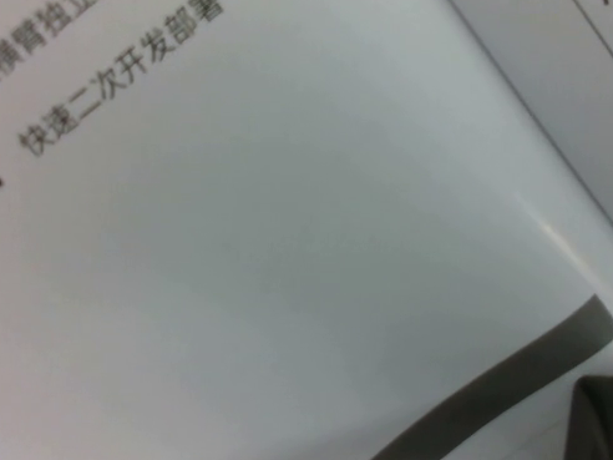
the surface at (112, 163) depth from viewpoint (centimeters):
15
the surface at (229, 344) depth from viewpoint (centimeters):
15
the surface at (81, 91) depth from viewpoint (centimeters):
14
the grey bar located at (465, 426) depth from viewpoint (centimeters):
15
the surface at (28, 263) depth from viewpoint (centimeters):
15
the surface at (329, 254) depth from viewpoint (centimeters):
15
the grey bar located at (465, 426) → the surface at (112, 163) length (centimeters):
9
